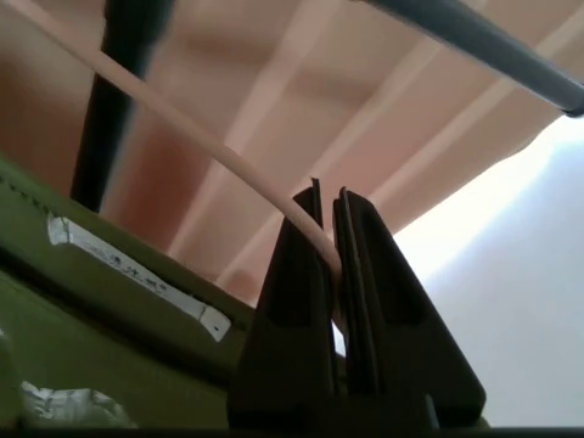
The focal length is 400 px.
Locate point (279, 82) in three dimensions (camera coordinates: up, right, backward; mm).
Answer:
(166, -15, -484)

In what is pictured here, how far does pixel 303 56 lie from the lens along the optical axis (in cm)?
45.6

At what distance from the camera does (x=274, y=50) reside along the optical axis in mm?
435

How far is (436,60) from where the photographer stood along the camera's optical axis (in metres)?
0.535

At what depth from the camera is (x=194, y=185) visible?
624mm

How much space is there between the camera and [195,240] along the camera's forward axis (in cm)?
79.6

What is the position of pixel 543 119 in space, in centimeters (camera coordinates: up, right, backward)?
(18.5, 46.7, -72.5)

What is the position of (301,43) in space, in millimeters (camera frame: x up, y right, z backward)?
(194, 10, -437)

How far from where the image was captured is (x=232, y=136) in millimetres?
550

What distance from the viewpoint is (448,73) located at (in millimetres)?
564

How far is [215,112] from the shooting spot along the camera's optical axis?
0.494 meters

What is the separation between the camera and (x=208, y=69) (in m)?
0.431
